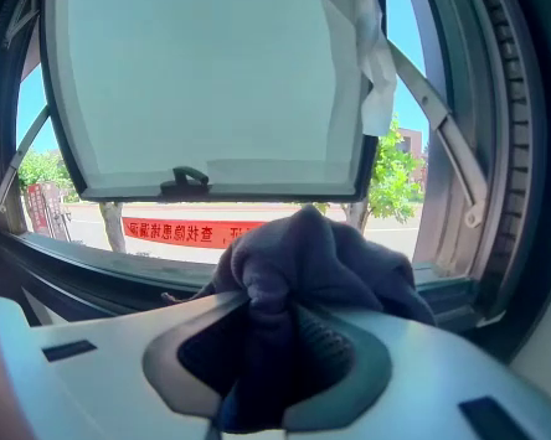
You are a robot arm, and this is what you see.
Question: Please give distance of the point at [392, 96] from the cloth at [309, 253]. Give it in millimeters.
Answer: 251mm.

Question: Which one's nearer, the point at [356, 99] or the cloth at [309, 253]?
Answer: The cloth at [309, 253].

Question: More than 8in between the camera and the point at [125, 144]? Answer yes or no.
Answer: Yes.

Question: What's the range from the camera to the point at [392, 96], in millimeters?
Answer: 196mm.

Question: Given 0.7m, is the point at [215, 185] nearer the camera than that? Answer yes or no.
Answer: Yes.

